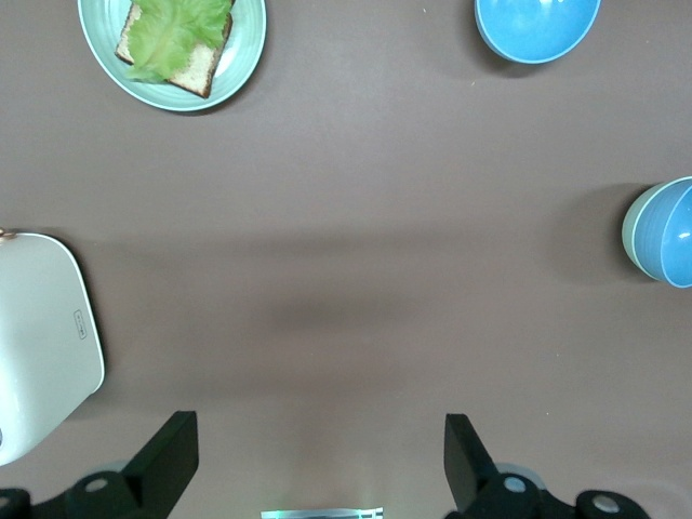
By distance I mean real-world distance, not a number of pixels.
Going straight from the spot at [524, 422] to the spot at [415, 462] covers 7.0 inches.
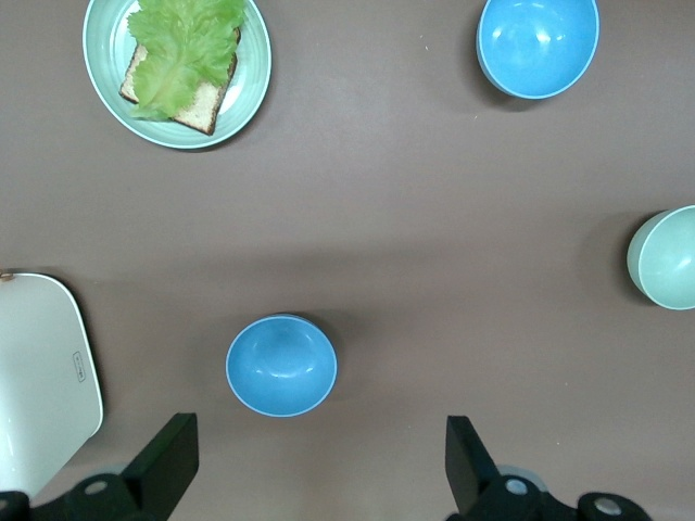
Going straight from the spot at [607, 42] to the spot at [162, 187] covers 22.2 inches.
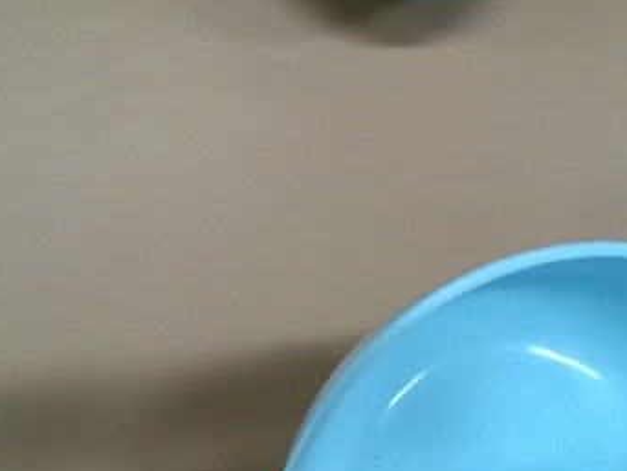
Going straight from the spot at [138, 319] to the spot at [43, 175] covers 2.7 inches.
